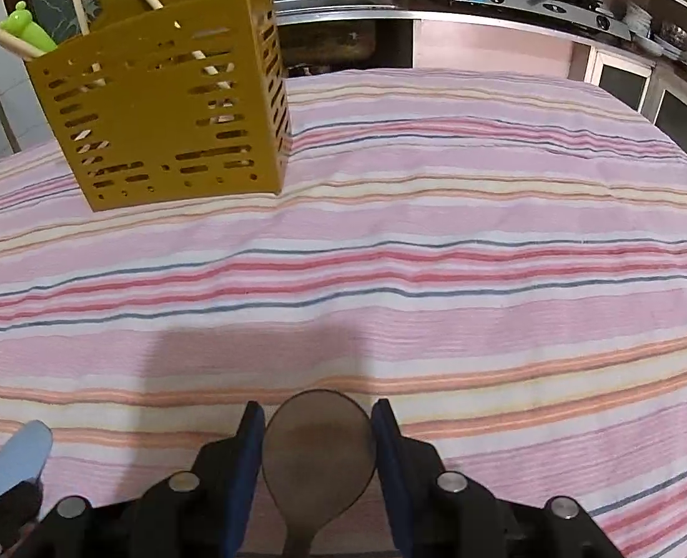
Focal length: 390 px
Is the spot at pixel x=479, y=485 or the spot at pixel x=94, y=427 the nearer one?
The spot at pixel x=479, y=485 is in front.
Quick one: depth of the spot at pixel x=123, y=334? (Unit: inches)
About 6.4 inches.
Less than 20 inches between the lens and the spot at pixel x=400, y=0?
No
As seen in the photo, which lies farther from the camera: the spot at pixel x=350, y=75 or the spot at pixel x=204, y=532?
The spot at pixel x=350, y=75, I'd say.
Distance of the spot at pixel x=481, y=171 from the lens? (Unit: inches)
Roughly 9.3 inches.
